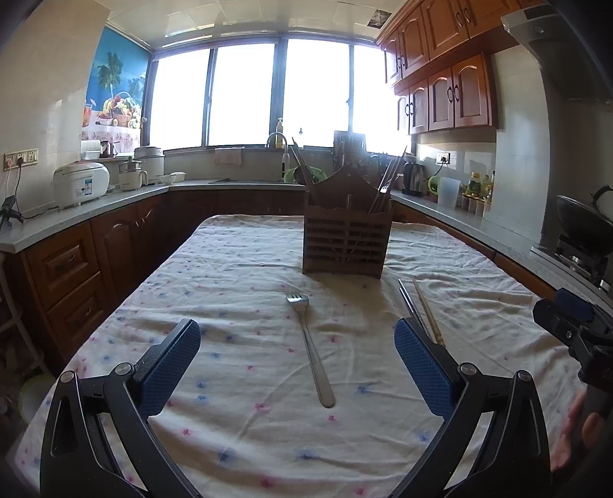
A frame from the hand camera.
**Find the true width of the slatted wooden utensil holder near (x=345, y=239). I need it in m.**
0.142 metres.

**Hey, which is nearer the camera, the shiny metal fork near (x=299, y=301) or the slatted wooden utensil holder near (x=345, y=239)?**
The shiny metal fork.

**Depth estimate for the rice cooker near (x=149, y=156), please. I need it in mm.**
1424 millimetres.

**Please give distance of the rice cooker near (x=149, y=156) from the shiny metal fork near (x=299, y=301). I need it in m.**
1.747 metres.

